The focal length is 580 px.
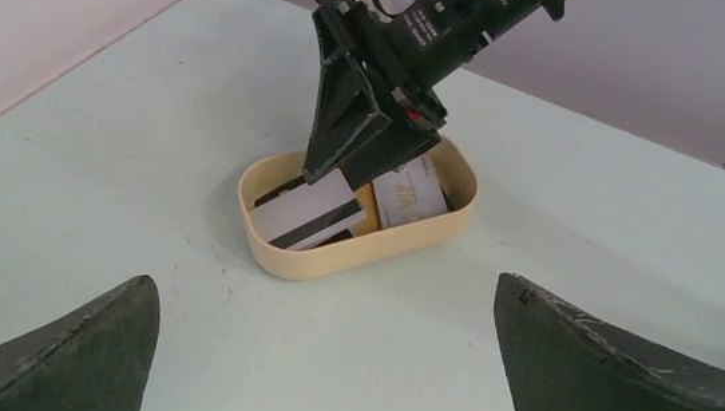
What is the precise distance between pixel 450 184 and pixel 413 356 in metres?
0.158

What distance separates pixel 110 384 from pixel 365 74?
308mm

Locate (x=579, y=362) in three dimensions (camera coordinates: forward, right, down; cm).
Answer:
(10.0, 3.7, 2.7)

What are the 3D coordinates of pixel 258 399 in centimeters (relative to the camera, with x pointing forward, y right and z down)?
(37.8, -7.0, 13.0)

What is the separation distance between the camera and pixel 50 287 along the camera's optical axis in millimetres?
419

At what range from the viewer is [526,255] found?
47.7cm

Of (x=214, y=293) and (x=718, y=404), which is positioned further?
(x=214, y=293)

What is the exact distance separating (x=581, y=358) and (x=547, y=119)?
1.736 feet

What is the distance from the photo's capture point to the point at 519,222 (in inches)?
19.69

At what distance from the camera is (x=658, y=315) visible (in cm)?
45.2

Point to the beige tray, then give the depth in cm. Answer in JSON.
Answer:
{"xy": [351, 255], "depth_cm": 43.1}

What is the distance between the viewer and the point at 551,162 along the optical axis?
0.552 meters

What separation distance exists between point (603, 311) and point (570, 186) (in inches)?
5.13

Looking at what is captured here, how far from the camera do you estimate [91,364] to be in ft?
0.341

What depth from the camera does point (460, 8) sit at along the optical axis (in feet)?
1.264

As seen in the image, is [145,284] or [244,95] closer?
[145,284]

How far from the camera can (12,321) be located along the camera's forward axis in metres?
0.397

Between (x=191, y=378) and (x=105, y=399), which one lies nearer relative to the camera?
(x=105, y=399)
